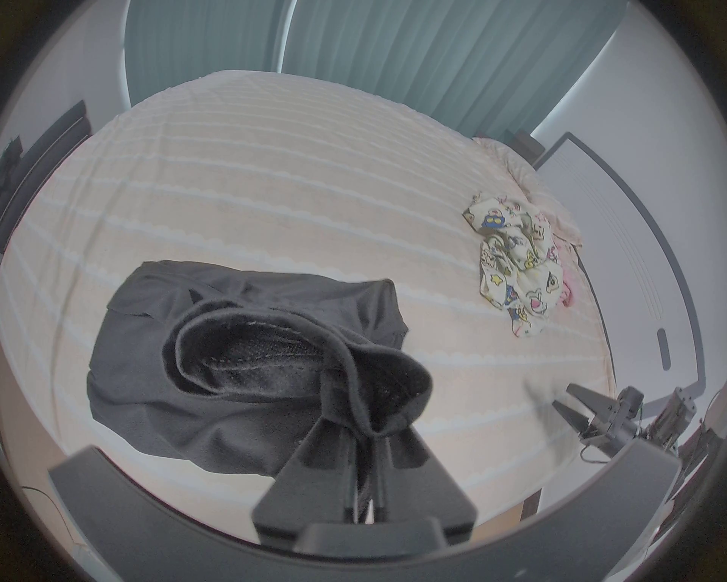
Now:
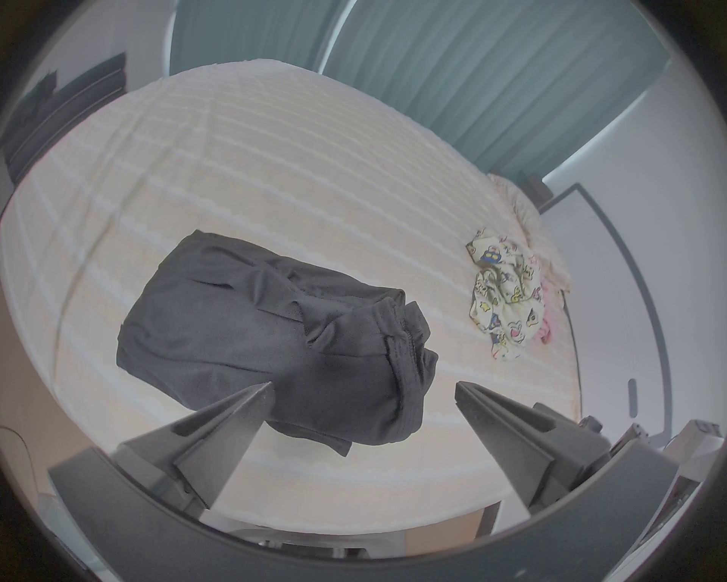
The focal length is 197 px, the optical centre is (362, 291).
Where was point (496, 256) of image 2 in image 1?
[499, 219]
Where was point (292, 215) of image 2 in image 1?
[250, 219]
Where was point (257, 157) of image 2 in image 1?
[210, 168]
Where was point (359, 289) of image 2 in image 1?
[335, 290]
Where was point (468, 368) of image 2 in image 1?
[487, 355]
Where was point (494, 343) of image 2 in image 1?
[514, 320]
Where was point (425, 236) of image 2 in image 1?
[412, 211]
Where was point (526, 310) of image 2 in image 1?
[544, 275]
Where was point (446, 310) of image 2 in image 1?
[451, 292]
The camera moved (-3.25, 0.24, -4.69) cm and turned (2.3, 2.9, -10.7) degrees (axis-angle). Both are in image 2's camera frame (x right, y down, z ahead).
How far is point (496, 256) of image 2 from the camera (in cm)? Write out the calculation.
In image 1: (499, 219)
Lens distortion: too large to triangulate
Depth by eye ≈ 39.3 cm
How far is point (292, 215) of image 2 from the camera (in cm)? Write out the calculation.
In image 1: (250, 219)
Lens distortion: too large to triangulate
Depth by eye ≈ 26.1 cm
